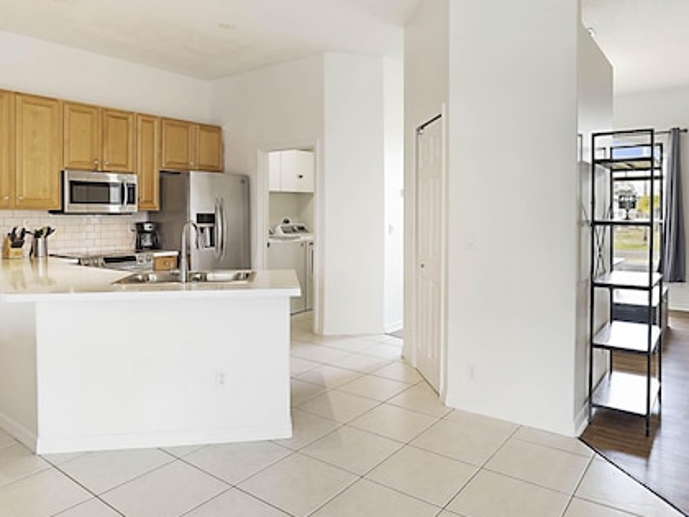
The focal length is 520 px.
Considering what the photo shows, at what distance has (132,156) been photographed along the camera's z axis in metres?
5.48

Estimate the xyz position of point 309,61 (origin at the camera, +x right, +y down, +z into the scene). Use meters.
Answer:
(-0.38, -2.13, 5.44)

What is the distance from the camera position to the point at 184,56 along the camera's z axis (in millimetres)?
5457

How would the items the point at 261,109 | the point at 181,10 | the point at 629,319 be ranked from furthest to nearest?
the point at 261,109 → the point at 629,319 → the point at 181,10

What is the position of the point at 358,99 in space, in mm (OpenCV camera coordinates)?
(149, -1694, 5368)

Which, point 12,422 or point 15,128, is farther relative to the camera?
point 15,128

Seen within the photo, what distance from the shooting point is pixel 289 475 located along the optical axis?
2.68 m

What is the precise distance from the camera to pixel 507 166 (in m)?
3.23

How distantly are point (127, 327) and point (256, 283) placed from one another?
29.5 inches

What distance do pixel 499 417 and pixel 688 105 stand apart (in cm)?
573

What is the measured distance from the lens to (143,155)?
5584mm

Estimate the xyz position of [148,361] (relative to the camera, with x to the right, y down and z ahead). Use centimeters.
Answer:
(-111, 58, 298)

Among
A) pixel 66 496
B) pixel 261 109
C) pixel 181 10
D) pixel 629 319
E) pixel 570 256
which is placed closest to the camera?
pixel 66 496

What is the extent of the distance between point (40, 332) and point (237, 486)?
1355mm

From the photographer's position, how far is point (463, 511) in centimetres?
237

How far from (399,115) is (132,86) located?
9.97ft

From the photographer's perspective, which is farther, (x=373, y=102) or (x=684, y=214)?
(x=684, y=214)

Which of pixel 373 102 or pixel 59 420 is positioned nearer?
pixel 59 420

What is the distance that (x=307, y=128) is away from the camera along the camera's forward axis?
216 inches

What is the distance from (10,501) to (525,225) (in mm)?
3052

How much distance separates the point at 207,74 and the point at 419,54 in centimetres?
310

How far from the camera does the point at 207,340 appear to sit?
3010 millimetres

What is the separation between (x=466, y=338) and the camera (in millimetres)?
3502
